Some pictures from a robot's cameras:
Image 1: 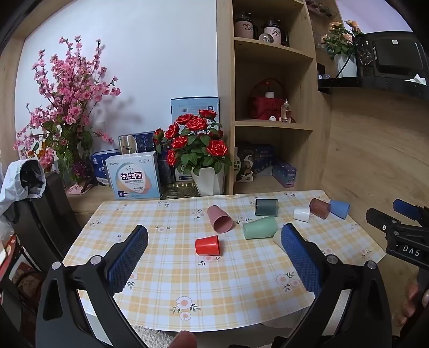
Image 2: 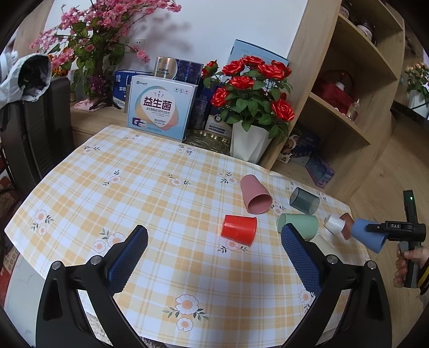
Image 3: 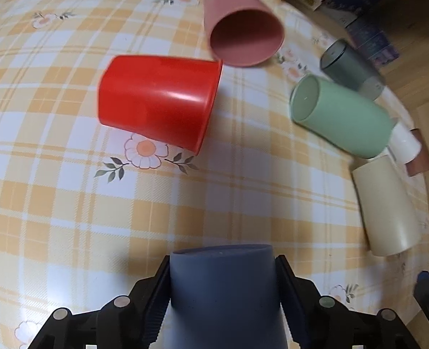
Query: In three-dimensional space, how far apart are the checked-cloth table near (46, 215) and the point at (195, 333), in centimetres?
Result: Roughly 11.7 centimeters.
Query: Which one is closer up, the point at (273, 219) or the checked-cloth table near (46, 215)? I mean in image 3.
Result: The checked-cloth table near (46, 215).
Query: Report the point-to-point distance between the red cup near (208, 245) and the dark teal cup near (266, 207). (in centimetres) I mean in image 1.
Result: Roughly 29.9 centimeters.
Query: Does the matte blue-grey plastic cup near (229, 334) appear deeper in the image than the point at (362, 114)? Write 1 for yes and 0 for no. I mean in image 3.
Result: 0
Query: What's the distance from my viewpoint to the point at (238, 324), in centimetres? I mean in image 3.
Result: Roughly 7.4 centimeters.
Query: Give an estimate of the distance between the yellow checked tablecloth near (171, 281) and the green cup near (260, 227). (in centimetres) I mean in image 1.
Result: Roughly 31.9 centimeters.
